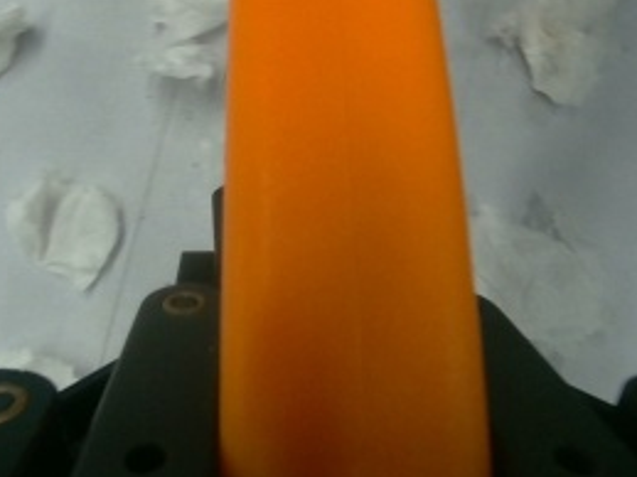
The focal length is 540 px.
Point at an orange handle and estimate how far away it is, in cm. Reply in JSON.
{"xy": [355, 429], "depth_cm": 5.9}
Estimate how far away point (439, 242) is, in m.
0.066
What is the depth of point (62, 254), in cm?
17.4
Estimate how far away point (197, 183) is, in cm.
17.4
